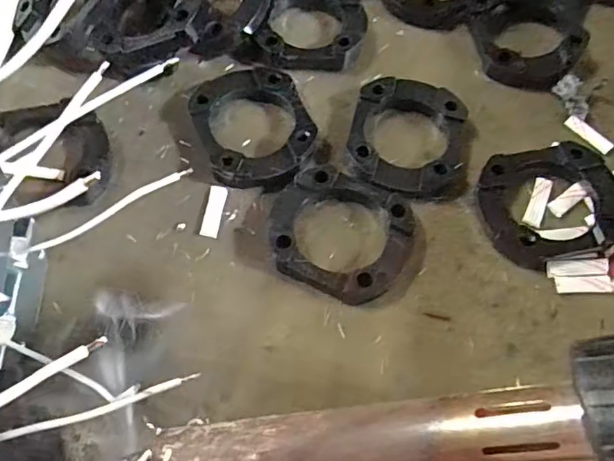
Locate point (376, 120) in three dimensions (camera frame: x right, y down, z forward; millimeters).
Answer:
(32, -51, 254)

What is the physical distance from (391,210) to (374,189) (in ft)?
0.04

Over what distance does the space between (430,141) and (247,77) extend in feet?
0.29

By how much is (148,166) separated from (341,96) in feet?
0.31

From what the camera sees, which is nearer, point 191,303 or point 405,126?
point 191,303

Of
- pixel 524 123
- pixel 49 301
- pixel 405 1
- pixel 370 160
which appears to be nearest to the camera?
pixel 49 301

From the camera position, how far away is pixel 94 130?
238 millimetres

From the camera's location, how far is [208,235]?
224 mm

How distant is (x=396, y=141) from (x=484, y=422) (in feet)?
0.58

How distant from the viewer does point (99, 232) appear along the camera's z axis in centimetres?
22.2

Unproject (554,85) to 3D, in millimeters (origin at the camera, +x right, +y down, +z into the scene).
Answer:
(118, -69, 260)

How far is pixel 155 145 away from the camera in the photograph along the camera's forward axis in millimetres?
244

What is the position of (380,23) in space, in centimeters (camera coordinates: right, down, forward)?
(3.8, -10.6, 28.1)

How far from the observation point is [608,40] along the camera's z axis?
11.07 inches

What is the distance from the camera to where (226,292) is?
0.21 metres

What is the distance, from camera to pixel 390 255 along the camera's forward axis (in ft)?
0.71

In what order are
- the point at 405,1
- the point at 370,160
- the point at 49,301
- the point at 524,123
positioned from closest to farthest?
the point at 49,301, the point at 370,160, the point at 524,123, the point at 405,1

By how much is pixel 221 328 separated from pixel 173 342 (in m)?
0.02

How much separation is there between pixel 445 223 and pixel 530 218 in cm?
3.6

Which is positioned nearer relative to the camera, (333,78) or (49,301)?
(49,301)

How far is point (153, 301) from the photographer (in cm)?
21.4

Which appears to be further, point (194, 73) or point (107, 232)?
point (194, 73)

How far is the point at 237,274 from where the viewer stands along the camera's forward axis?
0.22 m
